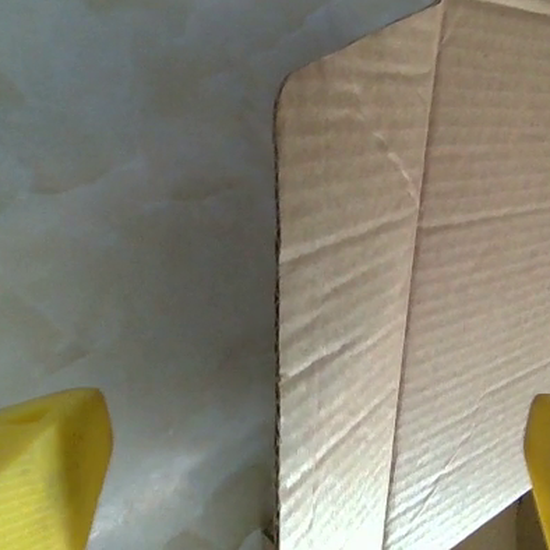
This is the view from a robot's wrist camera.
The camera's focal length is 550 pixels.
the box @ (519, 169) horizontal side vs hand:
right
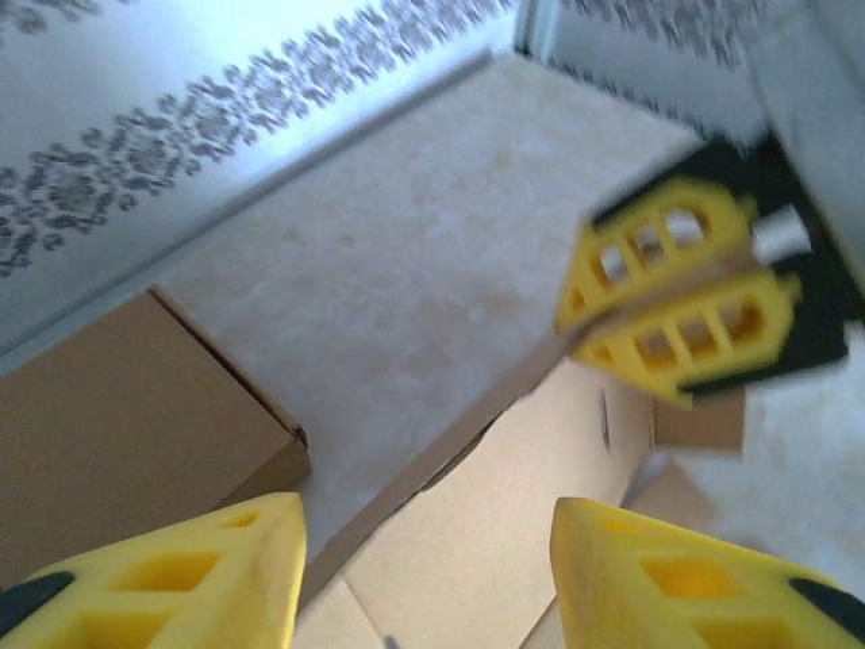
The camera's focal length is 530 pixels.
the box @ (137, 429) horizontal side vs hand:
left
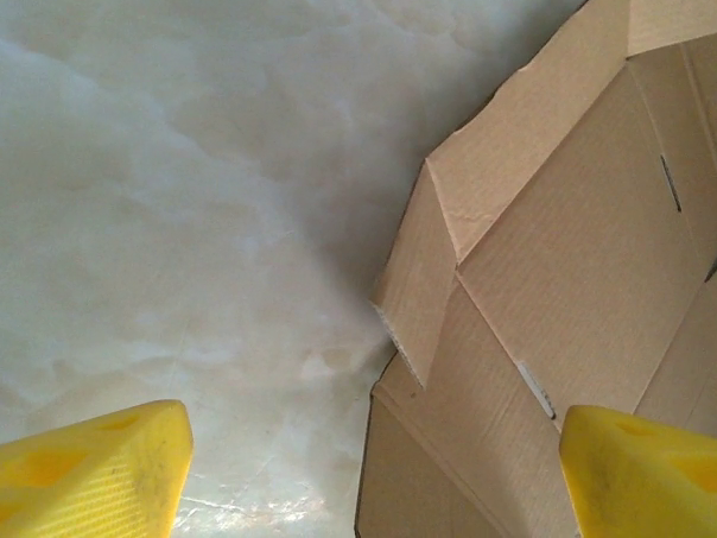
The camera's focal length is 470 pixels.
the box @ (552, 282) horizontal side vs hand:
right
